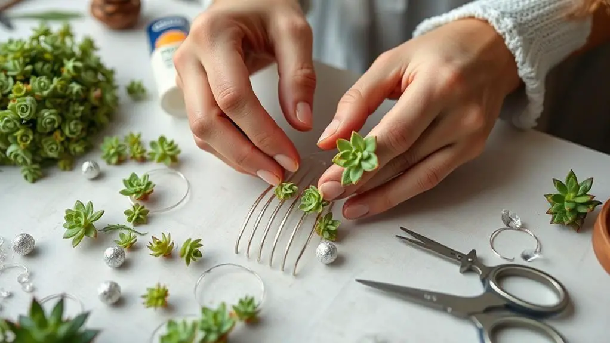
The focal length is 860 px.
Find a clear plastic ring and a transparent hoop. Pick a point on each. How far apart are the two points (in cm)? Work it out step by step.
Clear plastic ring: pixel (171, 204), depth ≈ 55.0 cm
Transparent hoop: pixel (234, 268), depth ≈ 50.9 cm
Offset across the image ≈ 5.7 cm
Depth offset = 55.0 - 50.9 = 4.1 cm
Distance = sqrt(offset across the image^2 + depth offset^2) = sqrt(5.7^2 + 4.1^2) = 7.0 cm
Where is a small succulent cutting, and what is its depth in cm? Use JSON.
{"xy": [571, 201], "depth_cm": 51.5}
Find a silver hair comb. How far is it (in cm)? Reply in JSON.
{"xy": [302, 182], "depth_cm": 55.1}
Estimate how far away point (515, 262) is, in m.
0.510
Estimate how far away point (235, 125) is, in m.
0.549
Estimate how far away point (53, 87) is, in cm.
57.0
